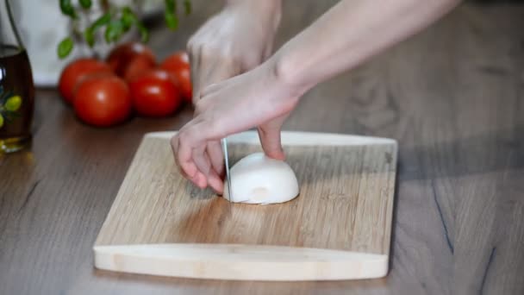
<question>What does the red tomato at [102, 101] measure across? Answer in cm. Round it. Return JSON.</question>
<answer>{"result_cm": 7}</answer>
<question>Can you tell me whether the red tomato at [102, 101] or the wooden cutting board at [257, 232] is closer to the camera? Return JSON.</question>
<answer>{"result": "wooden cutting board"}</answer>
